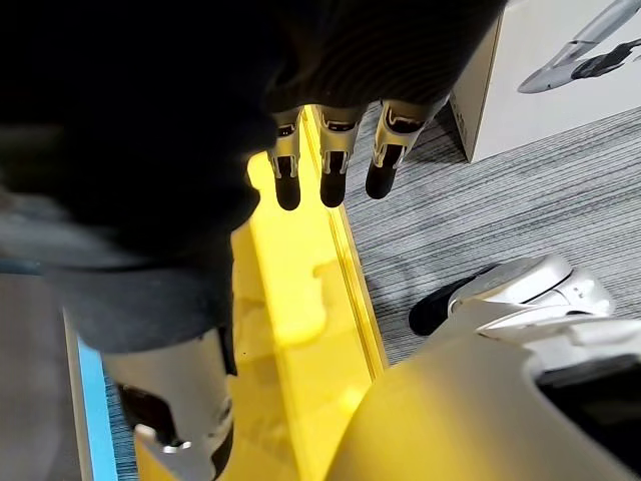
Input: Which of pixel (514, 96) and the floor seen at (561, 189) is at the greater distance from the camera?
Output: the floor seen at (561, 189)
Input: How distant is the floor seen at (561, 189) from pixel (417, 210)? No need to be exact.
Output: ~221 millimetres
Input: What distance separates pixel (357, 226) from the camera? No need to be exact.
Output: ~598 millimetres
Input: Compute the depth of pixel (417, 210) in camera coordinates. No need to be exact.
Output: ~557 millimetres
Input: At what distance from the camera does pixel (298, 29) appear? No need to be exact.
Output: ~51 millimetres
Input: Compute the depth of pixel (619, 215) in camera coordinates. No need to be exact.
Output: ~454 millimetres
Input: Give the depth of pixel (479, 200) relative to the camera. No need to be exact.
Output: ~521 millimetres
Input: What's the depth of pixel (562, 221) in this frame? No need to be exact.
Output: ~479 millimetres
